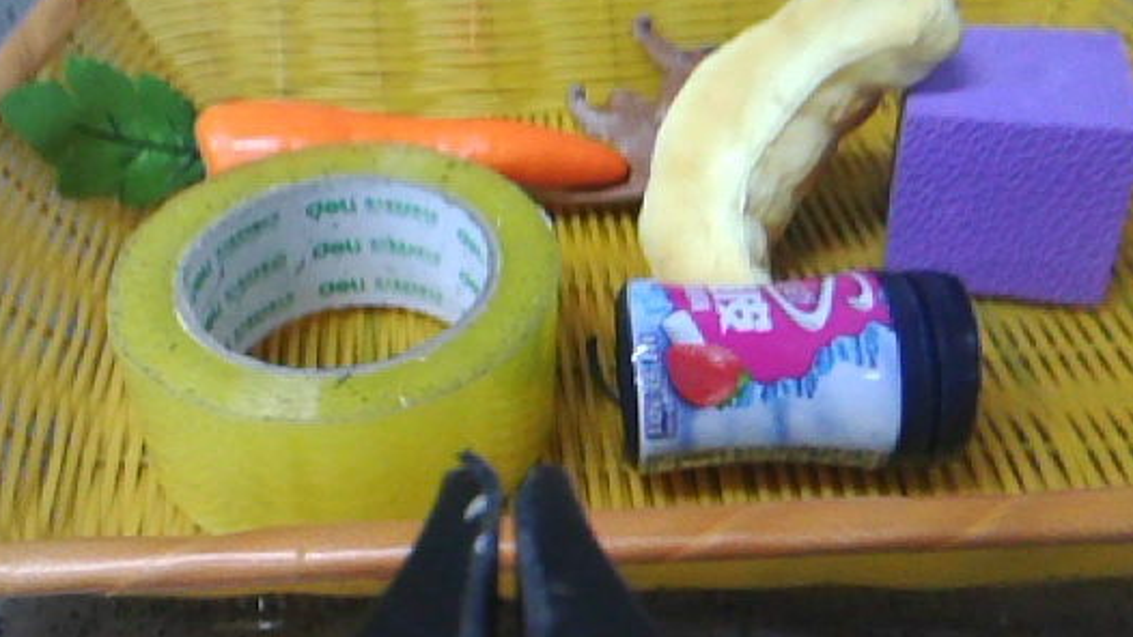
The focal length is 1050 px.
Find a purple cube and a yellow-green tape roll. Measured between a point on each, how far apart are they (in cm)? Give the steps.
Purple cube: at (1011, 158), depth ≈ 28.8 cm
Yellow-green tape roll: at (337, 326), depth ≈ 32.2 cm
Gap in the image plane ≈ 19.5 cm
Depth gap = 32.2 − 28.8 = 3.4 cm
Distance = √(gap in the image plane² + depth gap²) = √(19.5² + 3.4²) = 19.8 cm
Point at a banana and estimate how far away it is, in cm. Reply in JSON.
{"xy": [774, 117], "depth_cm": 30.6}
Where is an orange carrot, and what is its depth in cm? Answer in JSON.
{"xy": [537, 153], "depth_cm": 34.3}
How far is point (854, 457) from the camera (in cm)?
24.7
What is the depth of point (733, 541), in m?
0.178
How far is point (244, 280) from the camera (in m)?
0.295
